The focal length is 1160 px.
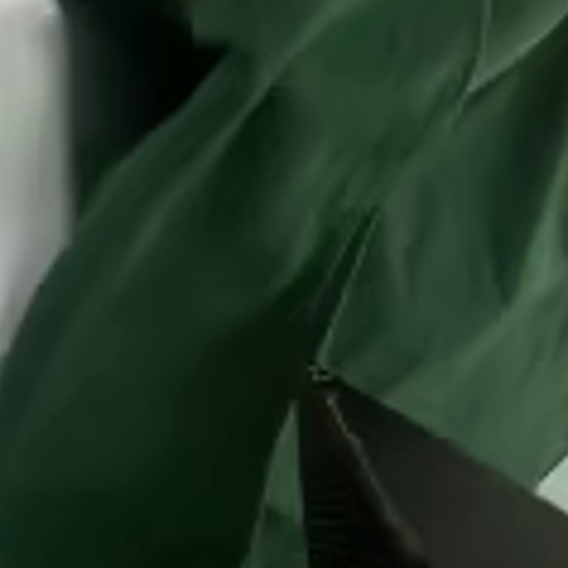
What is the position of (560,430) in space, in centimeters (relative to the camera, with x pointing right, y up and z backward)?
(14.1, -7.5, -61.6)

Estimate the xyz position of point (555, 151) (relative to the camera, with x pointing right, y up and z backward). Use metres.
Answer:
(0.108, 0.053, -0.475)

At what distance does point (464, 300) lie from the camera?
458mm

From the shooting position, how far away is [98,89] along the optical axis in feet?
1.03

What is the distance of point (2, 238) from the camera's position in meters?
0.30

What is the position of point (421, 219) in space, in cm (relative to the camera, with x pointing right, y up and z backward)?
(5.0, 2.4, -43.3)

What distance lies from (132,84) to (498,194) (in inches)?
7.55

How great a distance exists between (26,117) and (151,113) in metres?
0.05

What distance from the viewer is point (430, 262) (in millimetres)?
441

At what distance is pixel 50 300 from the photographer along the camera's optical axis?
12.29 inches

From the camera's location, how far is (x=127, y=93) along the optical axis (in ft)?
1.06

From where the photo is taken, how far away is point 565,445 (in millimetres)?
632

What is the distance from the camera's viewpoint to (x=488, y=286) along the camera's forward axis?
0.47 m

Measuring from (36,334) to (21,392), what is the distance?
0.64 inches

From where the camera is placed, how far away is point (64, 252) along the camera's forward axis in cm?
31.5
